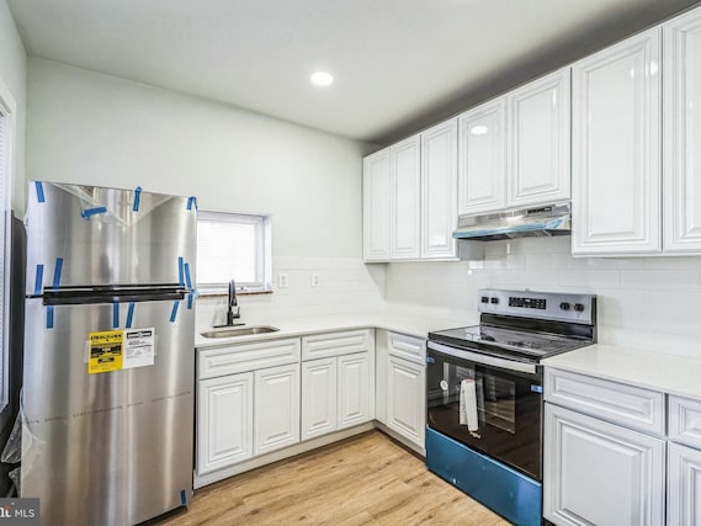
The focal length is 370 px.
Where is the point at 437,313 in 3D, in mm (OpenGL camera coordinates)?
(741, -429, -3174)

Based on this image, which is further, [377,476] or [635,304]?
[377,476]

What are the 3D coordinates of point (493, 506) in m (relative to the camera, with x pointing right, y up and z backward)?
(0.79, -1.34, -2.06)

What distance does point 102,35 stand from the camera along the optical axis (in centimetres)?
202

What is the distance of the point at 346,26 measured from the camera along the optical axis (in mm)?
1941

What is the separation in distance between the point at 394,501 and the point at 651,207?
204cm

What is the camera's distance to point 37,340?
1.69 metres

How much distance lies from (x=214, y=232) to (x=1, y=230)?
4.27ft

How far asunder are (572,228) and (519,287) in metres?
0.68

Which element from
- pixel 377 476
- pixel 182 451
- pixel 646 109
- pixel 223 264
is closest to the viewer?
pixel 646 109

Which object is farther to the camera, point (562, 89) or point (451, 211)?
point (451, 211)

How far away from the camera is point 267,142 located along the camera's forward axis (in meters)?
3.08

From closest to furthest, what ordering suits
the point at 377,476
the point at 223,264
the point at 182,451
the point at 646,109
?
the point at 646,109 < the point at 182,451 < the point at 377,476 < the point at 223,264

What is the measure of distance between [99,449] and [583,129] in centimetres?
292

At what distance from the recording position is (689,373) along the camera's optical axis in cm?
162

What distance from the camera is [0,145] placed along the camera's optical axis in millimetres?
1842

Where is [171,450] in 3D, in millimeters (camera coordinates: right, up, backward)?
(-974, -1020, -2030)

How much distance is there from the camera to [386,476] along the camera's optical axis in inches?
95.8

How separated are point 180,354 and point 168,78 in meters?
1.80

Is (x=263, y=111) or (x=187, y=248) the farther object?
(x=263, y=111)

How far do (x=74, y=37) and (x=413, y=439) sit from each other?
3210 mm

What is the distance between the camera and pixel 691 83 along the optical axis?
1.61 meters

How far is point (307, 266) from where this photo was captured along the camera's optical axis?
3.30 metres
